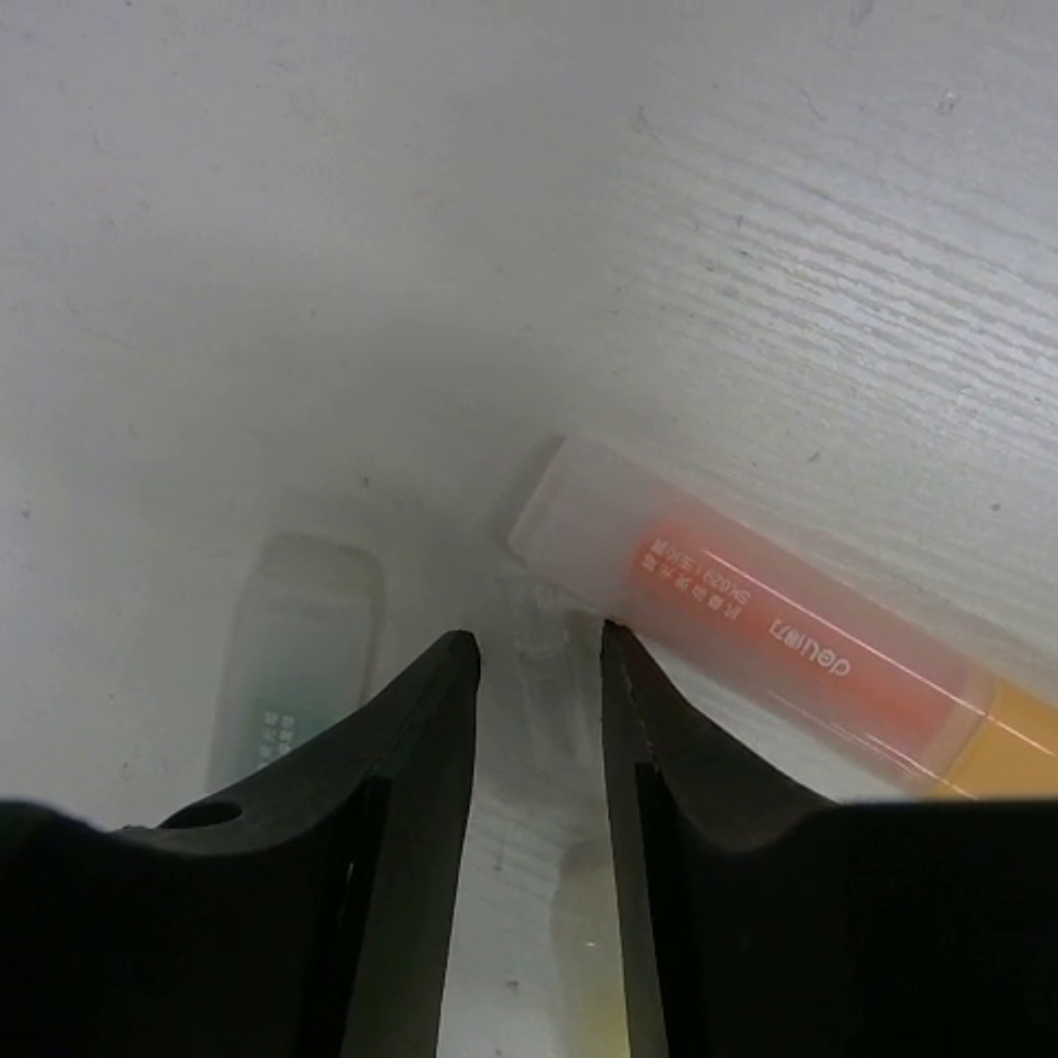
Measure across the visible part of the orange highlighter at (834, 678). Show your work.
Physical size ~ 2.2 cm
Opposite edges: (809, 724), (876, 607)
Apparent size = sqrt((876 - 809)**2 + (724 - 607)**2) = 135 px
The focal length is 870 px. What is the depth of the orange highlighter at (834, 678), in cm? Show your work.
Distance = focal length * physical size / apparent size = 870 * 2.2 / 135 = 14.2 cm
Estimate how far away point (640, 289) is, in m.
0.140
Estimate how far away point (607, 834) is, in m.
0.156
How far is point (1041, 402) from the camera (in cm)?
13.7
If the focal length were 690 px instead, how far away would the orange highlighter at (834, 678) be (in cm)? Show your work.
Distance = focal length * physical size / apparent size = 690 * 2.2 / 135 = 11.2 cm
